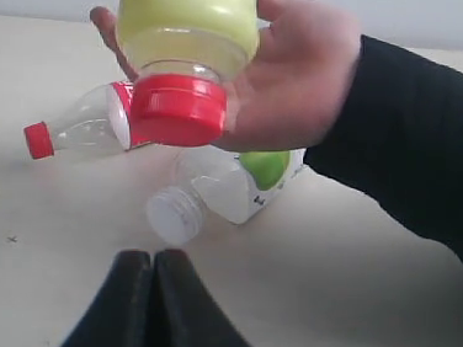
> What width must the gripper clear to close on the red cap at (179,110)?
0.036 m
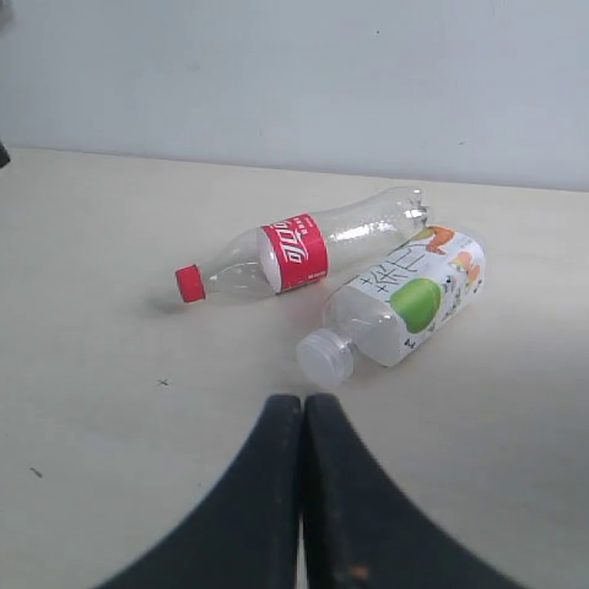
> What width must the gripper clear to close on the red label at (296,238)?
0.047 m
